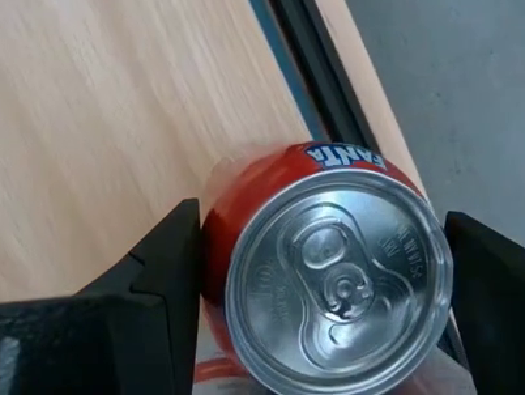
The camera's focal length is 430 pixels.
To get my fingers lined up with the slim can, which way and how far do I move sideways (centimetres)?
left 0.3 cm
